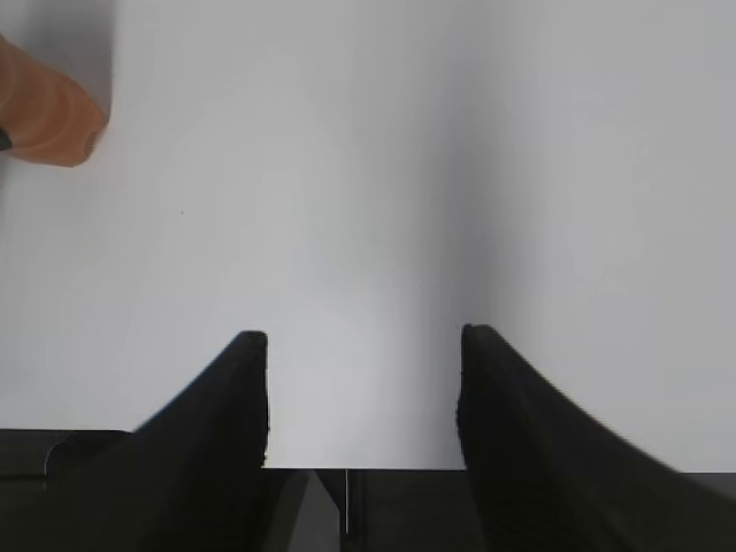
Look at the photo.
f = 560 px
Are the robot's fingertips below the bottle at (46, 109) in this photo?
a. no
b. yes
b
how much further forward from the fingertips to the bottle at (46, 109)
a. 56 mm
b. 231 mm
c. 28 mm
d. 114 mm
b
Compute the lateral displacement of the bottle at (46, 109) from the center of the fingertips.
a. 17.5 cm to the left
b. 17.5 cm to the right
a
